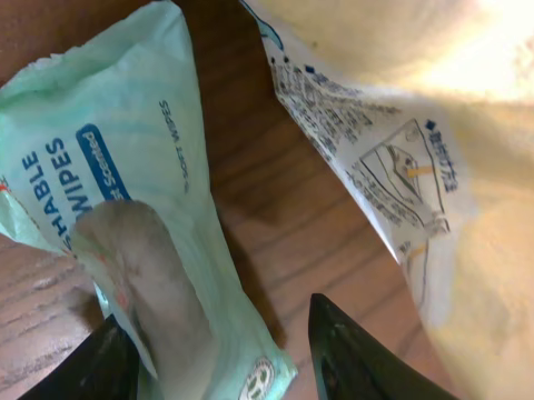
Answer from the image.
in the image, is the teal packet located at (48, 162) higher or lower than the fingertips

higher

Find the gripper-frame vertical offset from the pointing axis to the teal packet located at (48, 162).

up: 4.4 cm

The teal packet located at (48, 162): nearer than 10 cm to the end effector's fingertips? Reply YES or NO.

YES

